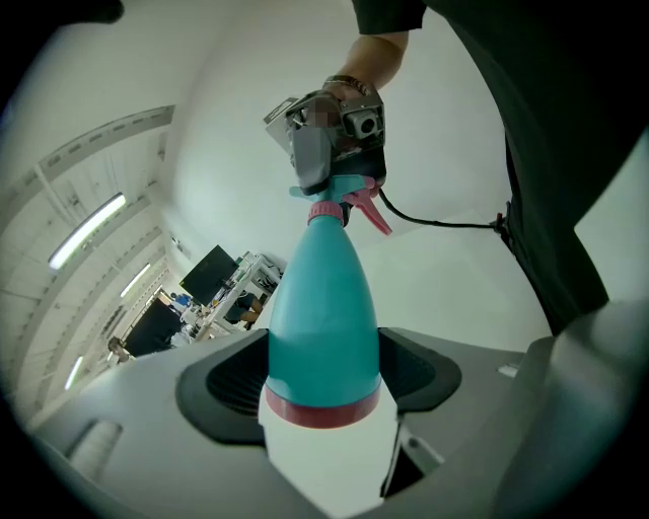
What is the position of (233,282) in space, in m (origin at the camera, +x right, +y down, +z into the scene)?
(-0.988, 0.301, 1.529)

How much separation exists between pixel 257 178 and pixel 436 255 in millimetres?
1377

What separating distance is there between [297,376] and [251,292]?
8.297ft

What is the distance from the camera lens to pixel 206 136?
982 millimetres

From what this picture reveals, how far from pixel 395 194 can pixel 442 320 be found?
3.174 feet

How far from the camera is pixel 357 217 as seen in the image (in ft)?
3.807

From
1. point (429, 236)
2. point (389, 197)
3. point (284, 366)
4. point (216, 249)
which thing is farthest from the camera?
point (216, 249)

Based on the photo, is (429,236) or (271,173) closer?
(429,236)

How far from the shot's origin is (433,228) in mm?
362

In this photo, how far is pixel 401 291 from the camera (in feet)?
0.985

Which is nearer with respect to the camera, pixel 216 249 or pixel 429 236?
pixel 429 236

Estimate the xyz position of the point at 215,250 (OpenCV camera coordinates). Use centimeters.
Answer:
(-118.6, -4.6, 147.6)

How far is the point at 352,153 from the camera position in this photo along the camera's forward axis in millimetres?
169

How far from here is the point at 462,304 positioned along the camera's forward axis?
19.6 centimetres

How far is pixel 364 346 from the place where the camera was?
0.084 m

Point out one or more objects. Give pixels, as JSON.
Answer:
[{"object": "dark red band", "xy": [323, 411]}]

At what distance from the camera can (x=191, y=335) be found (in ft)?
3.161

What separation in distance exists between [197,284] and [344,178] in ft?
5.649
